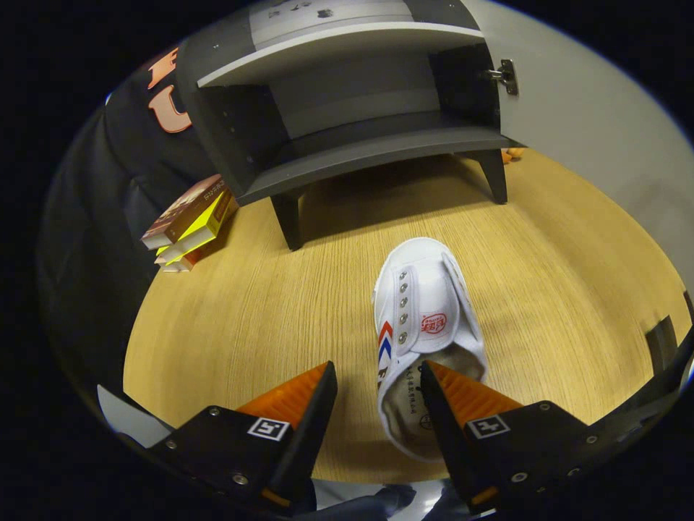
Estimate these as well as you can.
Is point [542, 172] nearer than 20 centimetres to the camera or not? Nope
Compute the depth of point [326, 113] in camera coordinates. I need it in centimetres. About 43.3 centimetres
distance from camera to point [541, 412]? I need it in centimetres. About 4.8 centimetres
